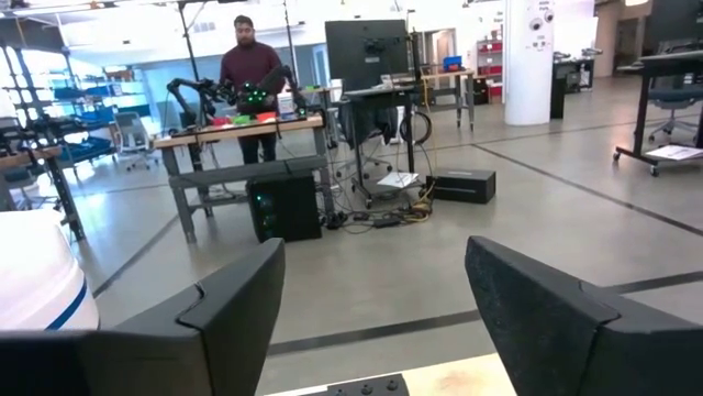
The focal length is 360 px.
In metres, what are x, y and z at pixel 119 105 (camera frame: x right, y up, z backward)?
(-2.876, 1.138, -4.446)

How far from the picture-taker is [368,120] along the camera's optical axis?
9.841 ft

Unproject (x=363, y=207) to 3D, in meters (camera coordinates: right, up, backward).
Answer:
(0.097, -0.077, -2.482)

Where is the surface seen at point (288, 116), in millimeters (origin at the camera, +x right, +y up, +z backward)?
(-425, 561, -2518)

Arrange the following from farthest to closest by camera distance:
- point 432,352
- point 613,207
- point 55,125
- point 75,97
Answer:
point 75,97, point 55,125, point 613,207, point 432,352

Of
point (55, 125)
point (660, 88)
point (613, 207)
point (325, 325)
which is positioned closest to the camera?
point (325, 325)

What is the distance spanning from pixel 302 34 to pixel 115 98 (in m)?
2.539

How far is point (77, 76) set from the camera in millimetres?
4250

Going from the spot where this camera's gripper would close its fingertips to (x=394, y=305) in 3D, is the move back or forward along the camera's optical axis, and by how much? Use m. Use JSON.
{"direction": "forward", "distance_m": 1.412}

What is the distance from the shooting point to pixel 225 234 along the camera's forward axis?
2346mm

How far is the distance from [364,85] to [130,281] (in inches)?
85.03

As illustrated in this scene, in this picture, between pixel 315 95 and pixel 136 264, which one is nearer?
pixel 136 264

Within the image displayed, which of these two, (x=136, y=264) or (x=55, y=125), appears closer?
(x=136, y=264)

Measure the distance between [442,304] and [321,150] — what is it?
1416 millimetres

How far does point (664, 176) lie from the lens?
229.6 cm

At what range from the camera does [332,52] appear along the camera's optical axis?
2.773m

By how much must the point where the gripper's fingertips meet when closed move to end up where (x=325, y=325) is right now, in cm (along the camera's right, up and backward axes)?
(-10.6, -50.8, -135.5)

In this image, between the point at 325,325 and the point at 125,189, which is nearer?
the point at 325,325

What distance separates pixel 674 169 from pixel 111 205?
4.386 metres

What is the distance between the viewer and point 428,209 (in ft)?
7.535

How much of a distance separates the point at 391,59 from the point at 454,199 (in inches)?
51.45

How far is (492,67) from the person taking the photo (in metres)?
4.764

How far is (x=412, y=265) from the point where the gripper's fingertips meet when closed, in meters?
1.712

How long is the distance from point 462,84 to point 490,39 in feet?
2.371

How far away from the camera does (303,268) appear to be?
1867 mm

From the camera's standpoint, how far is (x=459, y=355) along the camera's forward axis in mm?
1244

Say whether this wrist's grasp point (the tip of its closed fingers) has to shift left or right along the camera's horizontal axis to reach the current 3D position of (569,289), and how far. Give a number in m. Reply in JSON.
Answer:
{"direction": "right", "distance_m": 0.033}
